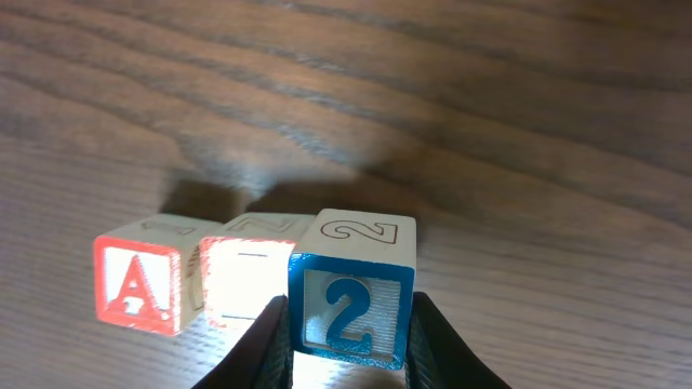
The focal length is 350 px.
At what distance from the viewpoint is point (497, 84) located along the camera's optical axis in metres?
0.112

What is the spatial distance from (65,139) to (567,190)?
18.8cm

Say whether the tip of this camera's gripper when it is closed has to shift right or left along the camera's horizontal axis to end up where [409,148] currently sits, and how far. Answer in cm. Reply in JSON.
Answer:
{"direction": "right", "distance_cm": 2.3}

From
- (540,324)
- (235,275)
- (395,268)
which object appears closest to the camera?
(395,268)

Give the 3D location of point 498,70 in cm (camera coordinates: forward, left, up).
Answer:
(11.1, -5.0, 3.9)

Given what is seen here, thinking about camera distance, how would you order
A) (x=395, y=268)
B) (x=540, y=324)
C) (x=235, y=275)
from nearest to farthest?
(x=395, y=268) < (x=235, y=275) < (x=540, y=324)

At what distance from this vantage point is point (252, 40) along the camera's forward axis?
0.121 metres

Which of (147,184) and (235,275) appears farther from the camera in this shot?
(147,184)

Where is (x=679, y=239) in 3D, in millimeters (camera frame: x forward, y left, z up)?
(113, -109, -15)

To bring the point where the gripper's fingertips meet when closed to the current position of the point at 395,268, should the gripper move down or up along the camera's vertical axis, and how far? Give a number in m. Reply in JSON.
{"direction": "up", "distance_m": 0.018}

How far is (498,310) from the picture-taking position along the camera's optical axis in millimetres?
126

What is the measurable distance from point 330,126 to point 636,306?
0.121 m

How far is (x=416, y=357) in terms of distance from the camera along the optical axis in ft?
0.212

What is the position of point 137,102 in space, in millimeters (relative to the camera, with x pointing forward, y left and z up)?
(131, 77, 34)

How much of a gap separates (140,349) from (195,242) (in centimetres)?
7.8

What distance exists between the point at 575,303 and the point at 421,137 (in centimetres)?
7.9

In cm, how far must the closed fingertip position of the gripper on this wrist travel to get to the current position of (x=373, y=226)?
2.8

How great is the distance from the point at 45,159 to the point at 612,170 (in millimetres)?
210

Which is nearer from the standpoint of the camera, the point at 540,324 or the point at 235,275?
the point at 235,275

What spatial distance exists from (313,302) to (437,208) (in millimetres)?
59

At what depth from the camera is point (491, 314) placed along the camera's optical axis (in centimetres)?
12.6

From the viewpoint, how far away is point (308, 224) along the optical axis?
0.118 meters

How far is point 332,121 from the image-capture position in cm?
12.2

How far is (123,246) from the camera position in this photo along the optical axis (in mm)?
108

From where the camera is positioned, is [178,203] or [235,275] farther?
[178,203]

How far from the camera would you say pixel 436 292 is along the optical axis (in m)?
0.128

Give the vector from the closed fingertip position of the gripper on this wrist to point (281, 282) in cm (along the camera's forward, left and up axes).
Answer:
(0.7, 1.8, 0.9)
